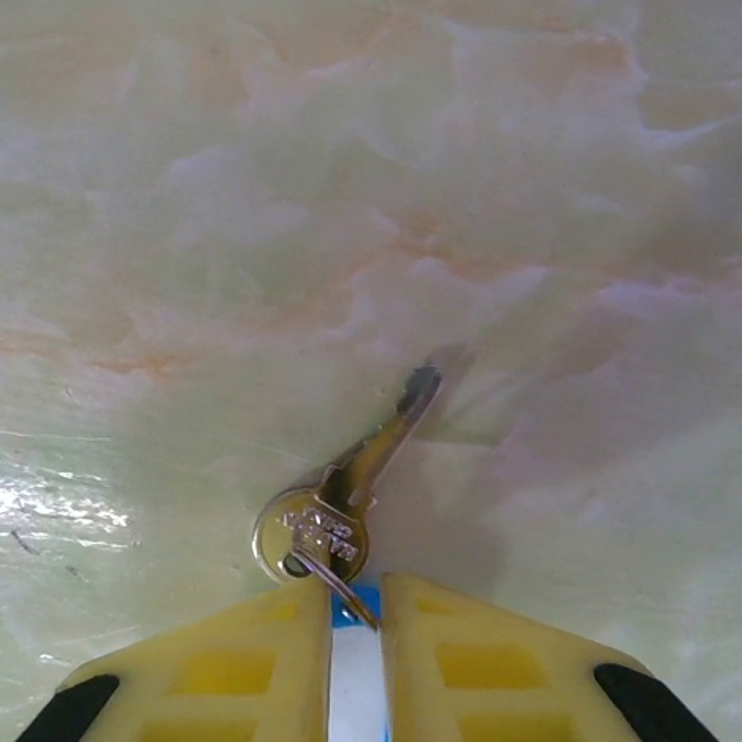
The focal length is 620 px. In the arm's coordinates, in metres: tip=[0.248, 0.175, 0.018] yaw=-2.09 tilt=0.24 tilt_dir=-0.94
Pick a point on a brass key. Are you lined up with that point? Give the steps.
Brass key: at (338, 512)
Going straight down, the gripper lands at: (352, 578)
Offset right in the picture ≈ -0.002 m
Offset up in the picture ≈ 0.012 m
Picture right, in the arm's axes = (cos(yaw), sin(yaw)) = (cos(-2.09), sin(-2.09)) = (-0.496, -0.868)
Picture up, in the arm's axes = (-sin(yaw), cos(yaw)) = (0.868, -0.496)
Move = offset right × picture right + offset up × picture up = -0.002 × (-0.496, -0.868) + 0.012 × (0.868, -0.496) = (0.011, -0.004) m
New position = tip + move = (0.248, 0.175) + (0.011, -0.004) = (0.259, 0.171) m
Length of the move = √(0.011² + (-0.004)²) = 0.012 m
Lined up (within 0.02 m)? 0.012 < 0.02, so yes
